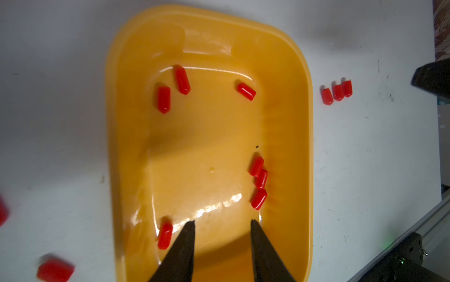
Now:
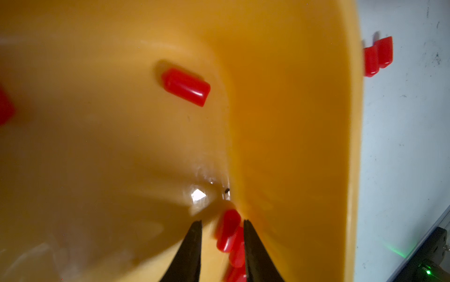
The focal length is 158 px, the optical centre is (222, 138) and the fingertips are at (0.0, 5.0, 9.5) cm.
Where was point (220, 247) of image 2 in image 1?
[252, 174]
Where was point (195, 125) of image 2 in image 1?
[246, 109]
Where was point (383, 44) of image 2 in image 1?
[346, 84]
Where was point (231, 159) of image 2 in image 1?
[260, 130]
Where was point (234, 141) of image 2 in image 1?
[263, 120]
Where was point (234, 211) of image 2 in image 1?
[260, 157]
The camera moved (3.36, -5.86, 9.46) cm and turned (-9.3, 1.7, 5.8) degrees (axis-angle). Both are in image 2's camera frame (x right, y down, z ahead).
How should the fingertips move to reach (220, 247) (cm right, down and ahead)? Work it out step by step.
Match in image 1: (252, 174)
Lens distortion: small
Without the rotation = (252, 174) rotated by (9.3, -1.7, -5.8) degrees = (249, 145)
Parallax in y = 145 - 247 = -102 px
Pixels from centre = 145 - 138 = 7 px
Depth = (focal length · move down - pixels from centre · move ahead) / parallax = (158 · (-5.86) - 7 · 9.46) / (-102) = (-925.88 - 66.22) / (-102) = -992.1 / (-102) = 9.7 cm
Right of the camera ≈ -0.2 cm
Down from the camera ≈ 6.3 cm
From the fingertips = (right, down, depth) - fingertips = (-0.2, 6.3, 9.7) - (0.0, 5.0, 9.5) = (-0.2, 1.3, 0.2) cm
Would the fingertips close on that exact spot? maybe
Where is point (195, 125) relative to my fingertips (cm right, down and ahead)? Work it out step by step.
Match in image 1: (246, 109)
Lens distortion: small, but non-square pixels can throw off triangulation
Depth ≈ 8.9 cm
Right of the camera = (x - centre x) · depth / focal length = (195 - 222) · 8.9 / 158 = -1.5 cm
Down from the camera = (y - centre y) · depth / focal length = (125 - 138) · 8.9 / 158 = -0.7 cm
From the fingertips = (right, down, depth) - fingertips = (-1.5, -0.7, 8.9) - (0.0, 5.0, 9.5) = (-1.5, -5.7, -0.6) cm
Would the fingertips close on that exact spot? no
